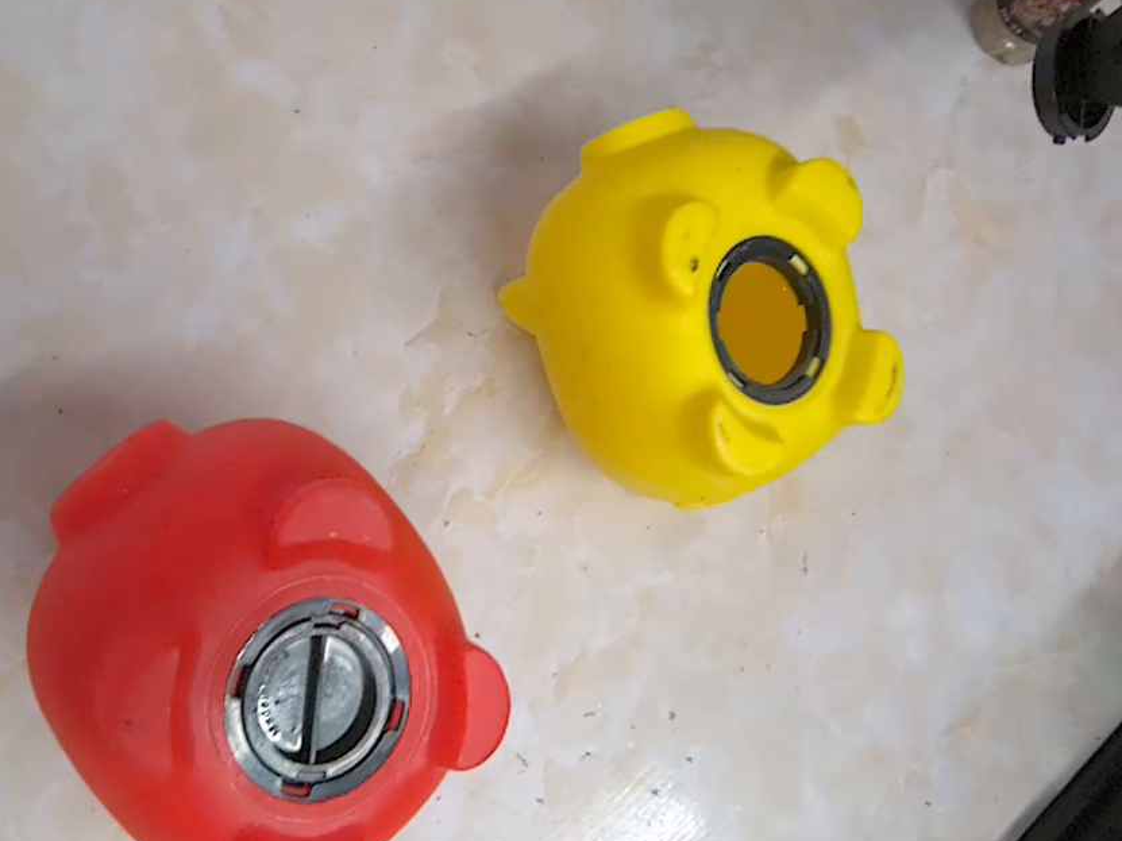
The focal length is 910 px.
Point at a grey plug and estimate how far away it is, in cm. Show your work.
Position in the image: (312, 713)
Opposite edges: (230, 692), (406, 709)
Size in pixels = √((406 − 230)² + (709 − 692)²) = 177 px
Actual size ≈ 4.2 cm
Distance = focal length × actual size / size in pixels = 910 × 4.2 / 177 = 21.6 cm
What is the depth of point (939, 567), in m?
0.377
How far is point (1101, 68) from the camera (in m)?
0.269
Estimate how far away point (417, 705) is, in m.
0.222
